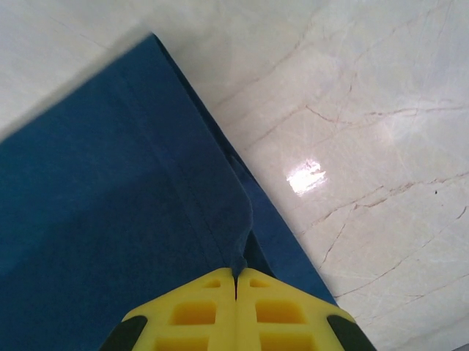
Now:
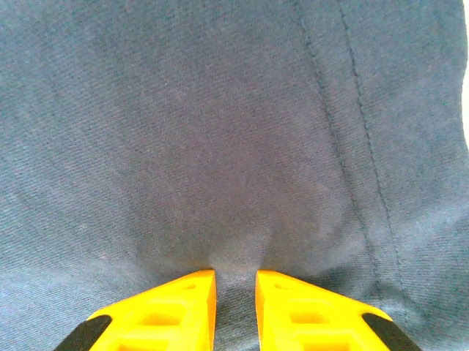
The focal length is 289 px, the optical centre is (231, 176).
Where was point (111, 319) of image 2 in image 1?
on the gripper
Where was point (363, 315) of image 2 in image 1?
on the gripper
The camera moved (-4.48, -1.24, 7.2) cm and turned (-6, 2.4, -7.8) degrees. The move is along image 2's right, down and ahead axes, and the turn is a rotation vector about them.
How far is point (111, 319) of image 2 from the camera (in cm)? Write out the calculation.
In image 1: it moves with the camera, so can't triangulate
Depth by eye ≈ 6.2 cm
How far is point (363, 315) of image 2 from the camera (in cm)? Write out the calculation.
In image 1: it moves with the camera, so can't triangulate
Depth by eye ≈ 6.2 cm
